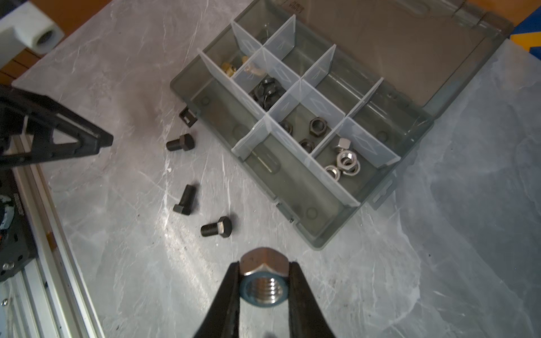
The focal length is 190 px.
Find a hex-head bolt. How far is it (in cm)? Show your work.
Position in the image: (220, 228)
Opposite edges: (201, 226), (232, 226)
Apparent span = 232 - 201 = 31 px
True span: about 4.3 cm
Depth = focal length * true span / apparent span = 190 * 4.3 / 31 = 26.4 cm
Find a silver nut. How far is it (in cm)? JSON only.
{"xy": [346, 159], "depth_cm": 25.5}
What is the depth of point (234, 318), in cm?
7.2
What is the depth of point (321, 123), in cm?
27.4
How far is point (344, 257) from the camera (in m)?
0.244
